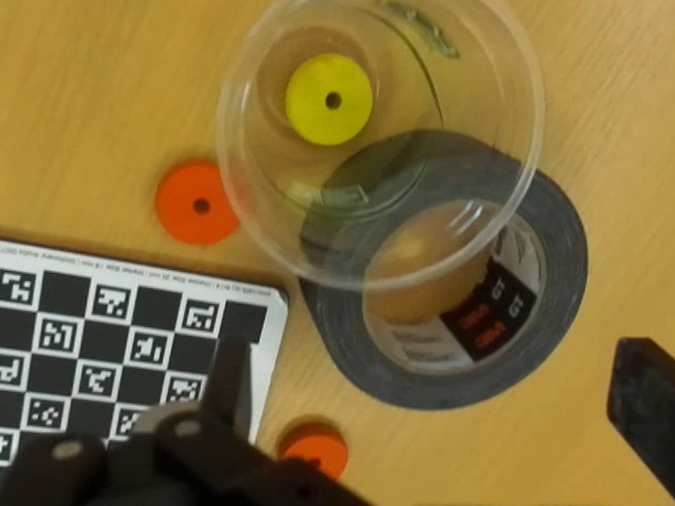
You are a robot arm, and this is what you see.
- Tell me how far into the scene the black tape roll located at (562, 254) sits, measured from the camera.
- 288mm.
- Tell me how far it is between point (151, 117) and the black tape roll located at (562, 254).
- 181mm.
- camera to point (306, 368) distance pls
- 340mm.
